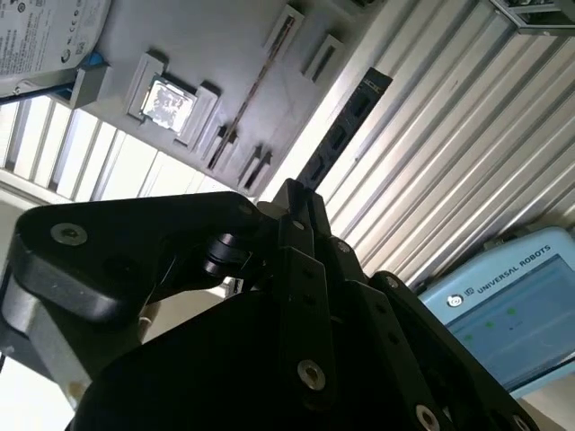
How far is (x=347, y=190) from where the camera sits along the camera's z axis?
0.348 m

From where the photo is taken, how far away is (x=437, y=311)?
0.383m

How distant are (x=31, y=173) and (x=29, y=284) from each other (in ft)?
1.114

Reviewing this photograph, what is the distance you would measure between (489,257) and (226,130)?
282 mm

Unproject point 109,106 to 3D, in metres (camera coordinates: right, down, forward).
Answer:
(-0.150, -0.092, 0.299)

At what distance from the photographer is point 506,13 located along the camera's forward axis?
0.873 ft

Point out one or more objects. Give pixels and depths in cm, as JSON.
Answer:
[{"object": "ram", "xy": [347, 125], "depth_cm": 14.1}, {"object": "thin brownish strip", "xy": [255, 86], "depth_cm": 29.3}]

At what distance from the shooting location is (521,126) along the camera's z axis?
317mm

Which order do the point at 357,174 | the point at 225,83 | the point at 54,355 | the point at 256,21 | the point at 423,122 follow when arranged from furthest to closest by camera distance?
1. the point at 357,174
2. the point at 423,122
3. the point at 225,83
4. the point at 256,21
5. the point at 54,355

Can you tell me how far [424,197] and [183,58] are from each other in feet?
0.832

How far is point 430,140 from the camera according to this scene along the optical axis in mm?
324

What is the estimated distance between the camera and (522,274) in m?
0.359

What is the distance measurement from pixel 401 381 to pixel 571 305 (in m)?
0.430

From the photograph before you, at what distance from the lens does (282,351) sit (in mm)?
64

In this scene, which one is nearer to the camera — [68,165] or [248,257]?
[248,257]

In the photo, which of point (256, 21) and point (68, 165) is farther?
point (68, 165)

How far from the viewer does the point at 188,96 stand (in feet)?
0.937

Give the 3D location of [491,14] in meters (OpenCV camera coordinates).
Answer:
(0.161, -0.157, 0.275)
